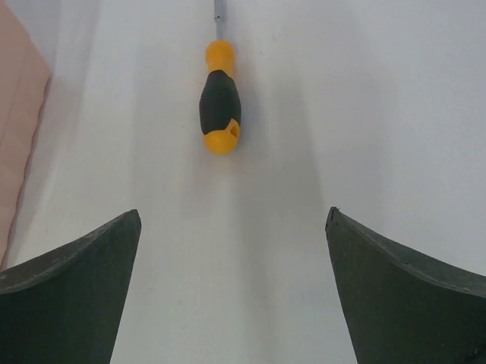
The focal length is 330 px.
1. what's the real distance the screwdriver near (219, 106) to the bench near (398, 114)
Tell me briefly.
~13.2 centimetres
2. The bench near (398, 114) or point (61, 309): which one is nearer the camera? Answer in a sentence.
That would be point (61, 309).
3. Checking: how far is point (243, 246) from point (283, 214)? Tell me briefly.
3.4 centimetres
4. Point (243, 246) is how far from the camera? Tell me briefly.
Estimated at 22.0 centimetres.
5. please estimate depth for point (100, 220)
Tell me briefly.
Depth: 24.4 centimetres.
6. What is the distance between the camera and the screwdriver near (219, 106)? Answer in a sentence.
The screwdriver near (219, 106) sits about 23.1 centimetres away.
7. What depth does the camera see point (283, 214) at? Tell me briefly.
Depth: 22.5 centimetres.
